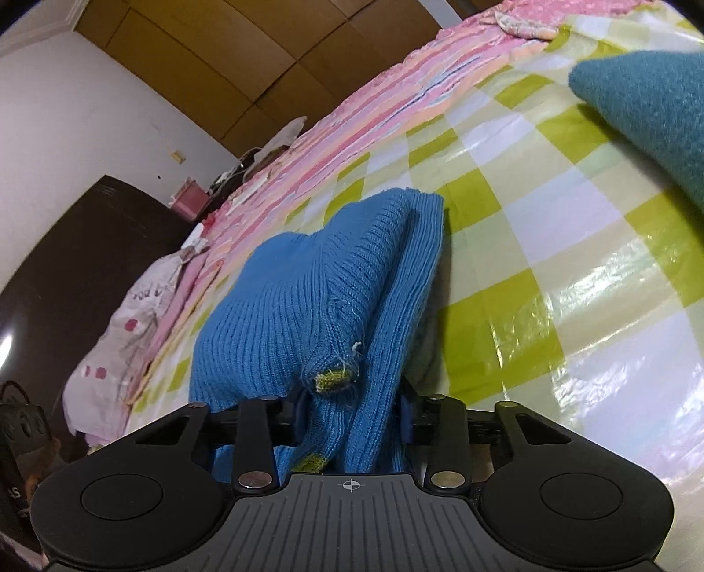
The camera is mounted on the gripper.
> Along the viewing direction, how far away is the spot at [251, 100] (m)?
Depth: 1.824 m.
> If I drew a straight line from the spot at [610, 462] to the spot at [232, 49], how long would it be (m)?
Close to 2.377 m.
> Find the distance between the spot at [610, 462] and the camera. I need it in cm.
About 5.0 cm from the camera.
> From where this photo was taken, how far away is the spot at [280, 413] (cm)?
The camera is 9.4 cm from the spot at [280, 413].
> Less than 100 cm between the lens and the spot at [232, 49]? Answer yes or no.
No.
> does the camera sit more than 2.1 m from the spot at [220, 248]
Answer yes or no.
No.
